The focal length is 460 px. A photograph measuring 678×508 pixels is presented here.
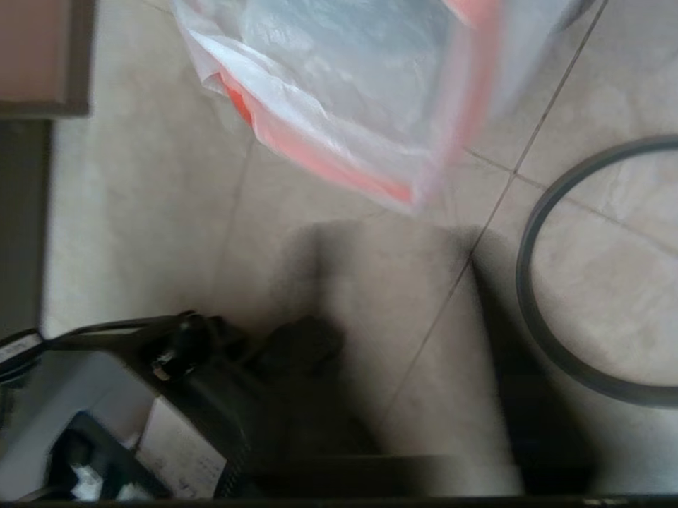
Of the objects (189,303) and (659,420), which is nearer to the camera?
(659,420)

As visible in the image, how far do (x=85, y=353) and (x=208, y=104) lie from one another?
33.1 centimetres

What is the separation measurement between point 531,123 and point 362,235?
0.699 feet

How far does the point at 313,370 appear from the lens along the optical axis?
0.51 metres

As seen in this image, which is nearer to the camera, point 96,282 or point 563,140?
point 563,140

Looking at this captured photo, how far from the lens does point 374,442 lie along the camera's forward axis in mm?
584

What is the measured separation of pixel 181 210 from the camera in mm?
658

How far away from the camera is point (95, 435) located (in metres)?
0.45

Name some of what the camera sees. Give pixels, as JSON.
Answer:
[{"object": "ring", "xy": [525, 297]}]

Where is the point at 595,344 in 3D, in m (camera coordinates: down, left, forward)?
(0.091, -0.259, 0.437)

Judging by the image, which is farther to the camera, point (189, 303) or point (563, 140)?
point (189, 303)

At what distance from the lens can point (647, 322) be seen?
0.41 metres

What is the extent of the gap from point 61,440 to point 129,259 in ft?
1.07

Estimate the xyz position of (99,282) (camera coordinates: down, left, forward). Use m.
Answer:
(0.050, 0.419, 0.811)

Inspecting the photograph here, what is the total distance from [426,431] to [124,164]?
0.58 metres

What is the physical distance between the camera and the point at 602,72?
378mm

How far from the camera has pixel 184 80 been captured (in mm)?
597

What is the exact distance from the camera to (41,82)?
64.2cm
